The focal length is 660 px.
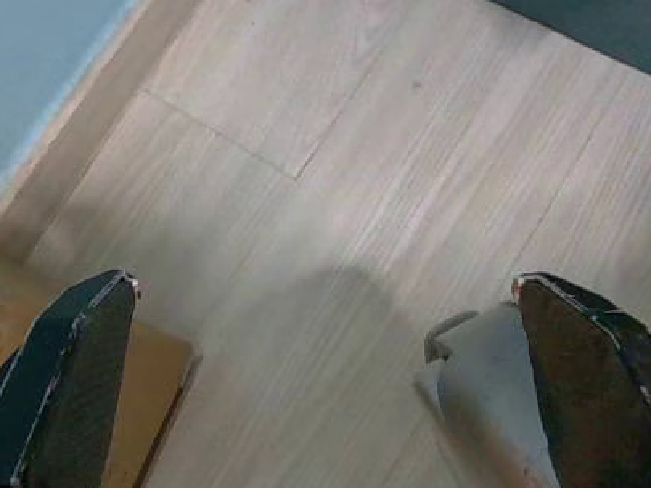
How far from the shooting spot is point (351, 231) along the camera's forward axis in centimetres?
56.7

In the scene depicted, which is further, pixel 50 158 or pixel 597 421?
pixel 50 158

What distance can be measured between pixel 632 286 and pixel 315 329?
256mm

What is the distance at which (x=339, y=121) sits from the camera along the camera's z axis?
603mm

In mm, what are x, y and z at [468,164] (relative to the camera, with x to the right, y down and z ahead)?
(124, -70, 580)

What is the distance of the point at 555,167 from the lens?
0.572 meters

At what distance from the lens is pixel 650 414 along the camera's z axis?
7.6cm

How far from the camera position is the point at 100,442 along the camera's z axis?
88 mm

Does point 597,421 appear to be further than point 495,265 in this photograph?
No

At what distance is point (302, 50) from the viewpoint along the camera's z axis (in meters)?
0.631

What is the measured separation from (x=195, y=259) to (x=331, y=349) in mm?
143

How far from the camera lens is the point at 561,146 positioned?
57.7 cm

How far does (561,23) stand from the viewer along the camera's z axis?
567 mm

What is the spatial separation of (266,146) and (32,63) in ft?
0.695

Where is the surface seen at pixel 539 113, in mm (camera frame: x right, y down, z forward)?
(188, -117, 589)

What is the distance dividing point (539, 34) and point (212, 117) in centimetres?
30.9
